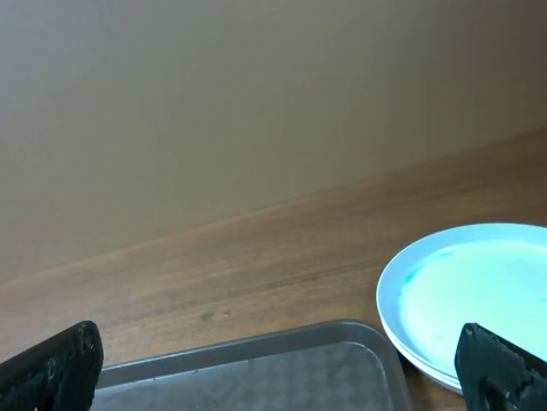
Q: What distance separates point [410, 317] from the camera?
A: about 31.6 centimetres
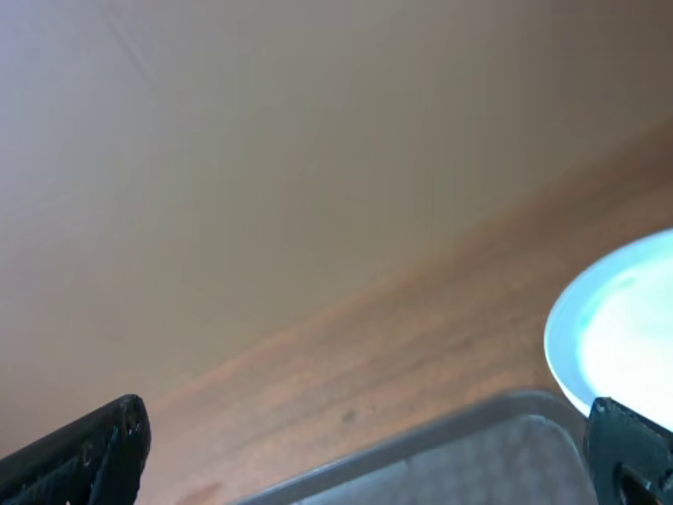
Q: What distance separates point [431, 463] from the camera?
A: about 32.3 centimetres
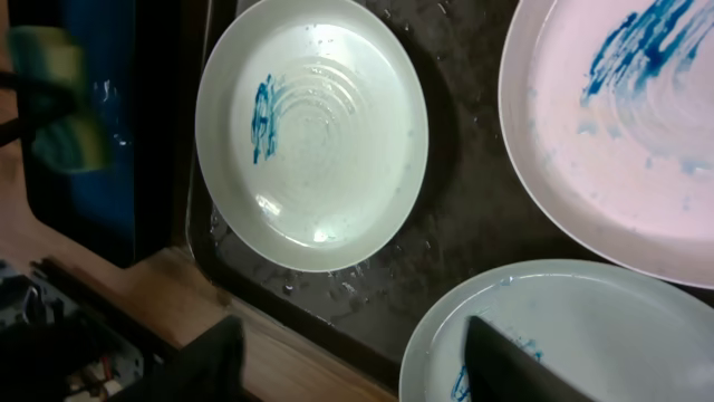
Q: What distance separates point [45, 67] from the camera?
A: about 26.5 centimetres
